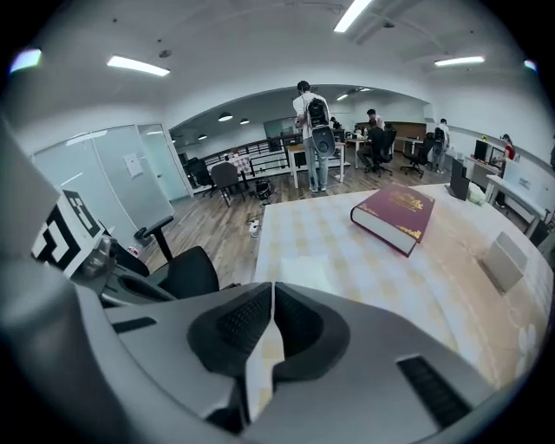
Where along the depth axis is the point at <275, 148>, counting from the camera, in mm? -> 3621 mm
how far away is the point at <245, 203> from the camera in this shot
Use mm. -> 2388 mm
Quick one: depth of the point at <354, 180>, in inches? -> 93.3 in
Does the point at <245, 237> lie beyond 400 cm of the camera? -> nope
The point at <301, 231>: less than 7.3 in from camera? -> nope
